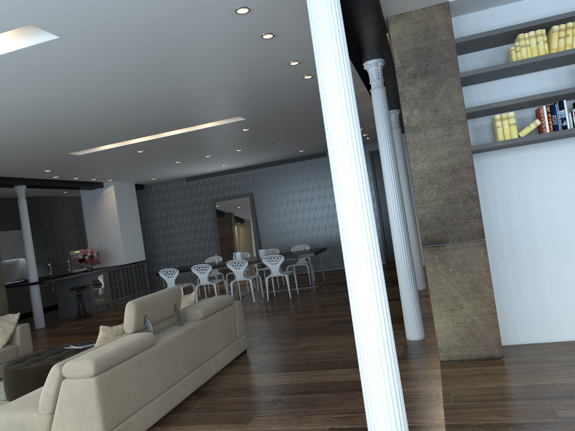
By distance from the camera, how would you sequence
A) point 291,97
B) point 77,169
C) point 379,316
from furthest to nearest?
point 77,169 > point 291,97 > point 379,316

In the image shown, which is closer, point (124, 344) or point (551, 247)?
point (124, 344)

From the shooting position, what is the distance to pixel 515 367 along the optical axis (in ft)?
12.7

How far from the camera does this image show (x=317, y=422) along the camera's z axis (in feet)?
11.1

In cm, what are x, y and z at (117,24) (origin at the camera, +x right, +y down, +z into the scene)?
(-124, -140, 365)

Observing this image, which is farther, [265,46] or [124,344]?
[265,46]

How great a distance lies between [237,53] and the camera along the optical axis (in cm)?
460

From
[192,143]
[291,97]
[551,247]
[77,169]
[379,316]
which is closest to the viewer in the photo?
[379,316]

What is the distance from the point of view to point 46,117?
5756 mm

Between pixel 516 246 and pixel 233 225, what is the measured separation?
376 inches

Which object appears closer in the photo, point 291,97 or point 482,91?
point 482,91

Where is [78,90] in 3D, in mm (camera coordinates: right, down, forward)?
(-2085, -1254, 4976)

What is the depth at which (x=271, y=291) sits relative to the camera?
10.2m

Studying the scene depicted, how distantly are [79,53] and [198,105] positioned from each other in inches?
88.8

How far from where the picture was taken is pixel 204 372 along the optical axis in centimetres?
452

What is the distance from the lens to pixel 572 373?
141 inches

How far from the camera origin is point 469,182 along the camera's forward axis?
4.13 m

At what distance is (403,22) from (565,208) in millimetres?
2124

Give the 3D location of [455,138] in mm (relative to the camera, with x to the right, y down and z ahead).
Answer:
(1401, -643, 4149)

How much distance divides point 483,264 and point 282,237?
9097 mm

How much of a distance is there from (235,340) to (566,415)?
3.23m

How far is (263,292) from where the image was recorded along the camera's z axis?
10.3m

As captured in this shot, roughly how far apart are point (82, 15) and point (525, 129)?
3.48m
